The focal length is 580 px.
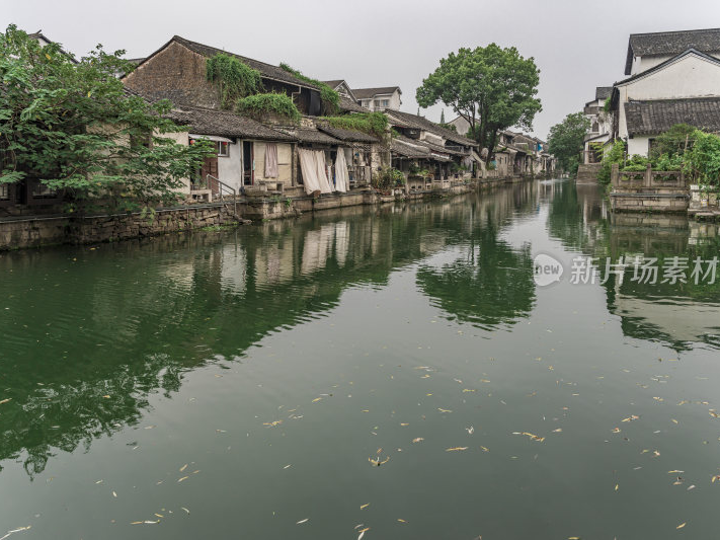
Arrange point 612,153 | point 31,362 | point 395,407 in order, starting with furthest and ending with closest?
point 612,153 > point 31,362 > point 395,407

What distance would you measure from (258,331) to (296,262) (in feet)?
20.3

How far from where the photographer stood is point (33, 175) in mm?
17480

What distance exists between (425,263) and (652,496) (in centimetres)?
1071

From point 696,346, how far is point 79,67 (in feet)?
53.2

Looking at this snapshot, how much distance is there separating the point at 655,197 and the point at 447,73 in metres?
37.3

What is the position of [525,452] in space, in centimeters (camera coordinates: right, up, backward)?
(145, -161, -513)

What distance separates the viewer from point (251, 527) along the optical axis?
412 cm

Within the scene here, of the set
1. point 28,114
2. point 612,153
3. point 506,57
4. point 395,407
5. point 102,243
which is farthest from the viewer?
point 506,57

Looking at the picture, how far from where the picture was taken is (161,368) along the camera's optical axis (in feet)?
23.8

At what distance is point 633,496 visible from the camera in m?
4.49

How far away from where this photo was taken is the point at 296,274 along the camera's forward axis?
13.4 meters

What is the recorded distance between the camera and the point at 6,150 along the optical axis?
15.8 metres

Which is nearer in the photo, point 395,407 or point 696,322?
point 395,407

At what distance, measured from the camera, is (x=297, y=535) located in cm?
404

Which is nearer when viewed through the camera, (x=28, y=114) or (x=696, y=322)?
(x=696, y=322)

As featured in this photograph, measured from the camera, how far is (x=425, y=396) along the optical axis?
635 centimetres

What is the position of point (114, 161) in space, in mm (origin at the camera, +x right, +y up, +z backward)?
(-7550, 3340, -17777)

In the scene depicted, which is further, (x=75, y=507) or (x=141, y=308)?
(x=141, y=308)

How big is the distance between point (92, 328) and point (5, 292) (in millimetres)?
3577

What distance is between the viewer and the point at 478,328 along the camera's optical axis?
29.5 ft

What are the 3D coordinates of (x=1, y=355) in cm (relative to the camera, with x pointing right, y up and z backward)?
(-477, -113, -766)

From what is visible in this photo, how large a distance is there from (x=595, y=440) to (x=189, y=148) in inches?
656
